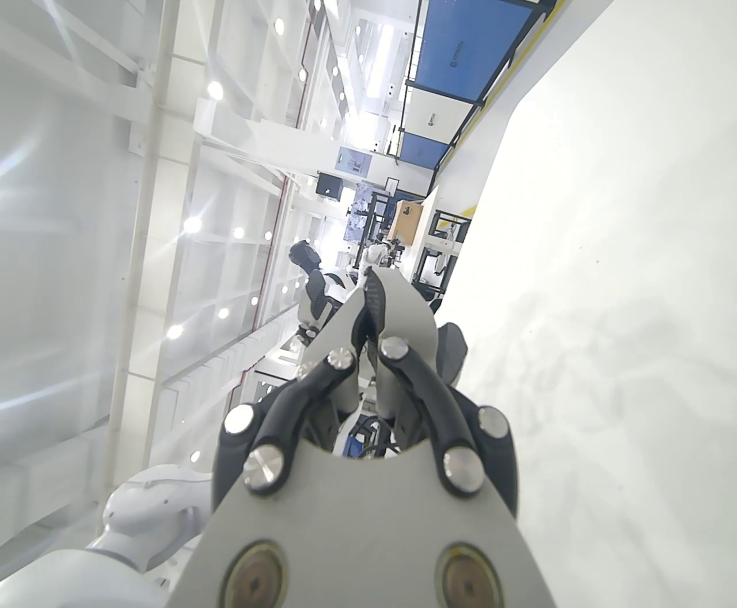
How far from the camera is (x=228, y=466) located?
0.204 feet

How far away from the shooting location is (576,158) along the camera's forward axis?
0.273m

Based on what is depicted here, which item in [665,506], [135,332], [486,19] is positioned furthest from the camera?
[135,332]

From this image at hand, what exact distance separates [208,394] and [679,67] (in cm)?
536.4

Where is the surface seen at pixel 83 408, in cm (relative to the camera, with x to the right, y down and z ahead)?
(-327.9, 132.9, 277.1)

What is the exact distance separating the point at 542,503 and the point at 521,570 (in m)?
0.216

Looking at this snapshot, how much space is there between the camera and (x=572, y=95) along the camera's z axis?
31.8cm

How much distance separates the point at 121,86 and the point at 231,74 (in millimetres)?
1270

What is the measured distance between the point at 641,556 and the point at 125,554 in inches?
23.88

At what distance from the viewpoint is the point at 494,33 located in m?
2.429

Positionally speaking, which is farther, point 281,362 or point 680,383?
point 281,362

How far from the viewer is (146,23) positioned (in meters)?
2.404

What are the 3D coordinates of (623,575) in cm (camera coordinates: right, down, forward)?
(12.7, 15.3, 13.4)

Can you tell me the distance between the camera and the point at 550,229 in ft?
0.917

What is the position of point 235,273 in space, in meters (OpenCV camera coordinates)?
(-2.538, -0.222, 4.343)

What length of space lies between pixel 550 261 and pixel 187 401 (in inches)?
197.06

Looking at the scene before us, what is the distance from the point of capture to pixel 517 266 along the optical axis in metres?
0.325

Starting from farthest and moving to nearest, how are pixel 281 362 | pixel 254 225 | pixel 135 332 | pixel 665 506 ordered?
pixel 281 362
pixel 254 225
pixel 135 332
pixel 665 506

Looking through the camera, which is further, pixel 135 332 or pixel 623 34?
pixel 135 332

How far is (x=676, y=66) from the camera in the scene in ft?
0.605

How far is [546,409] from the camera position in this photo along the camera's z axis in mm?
221

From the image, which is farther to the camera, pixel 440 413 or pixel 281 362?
pixel 281 362

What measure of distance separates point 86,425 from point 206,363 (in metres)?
1.382
